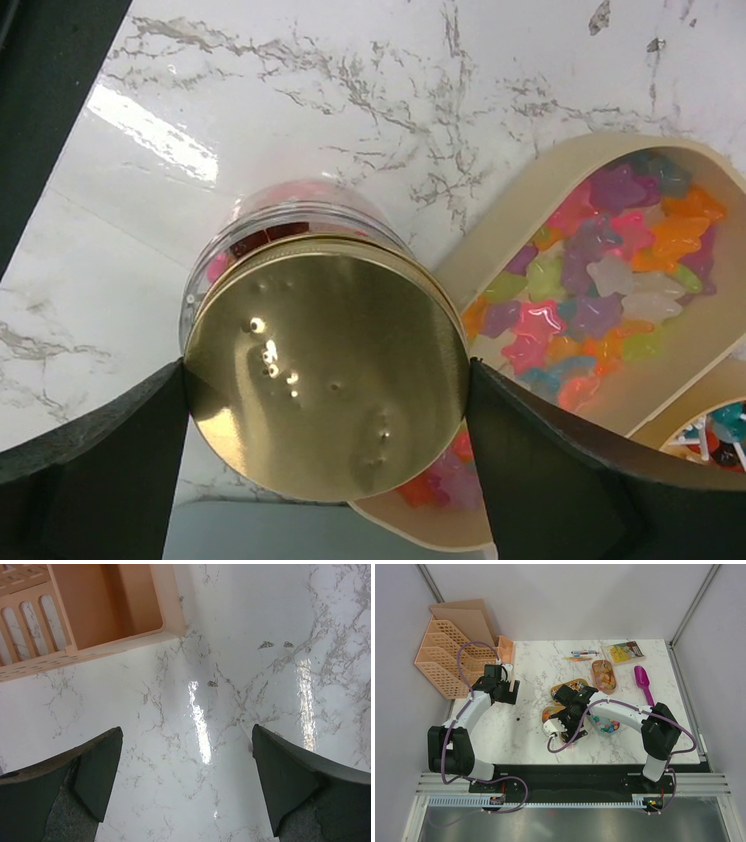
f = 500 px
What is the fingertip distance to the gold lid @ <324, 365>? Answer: 0.016 metres
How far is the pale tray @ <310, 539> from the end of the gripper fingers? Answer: 0.132 metres
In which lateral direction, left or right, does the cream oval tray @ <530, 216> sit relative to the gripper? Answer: right
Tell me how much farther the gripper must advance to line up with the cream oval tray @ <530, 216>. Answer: 0.053 metres
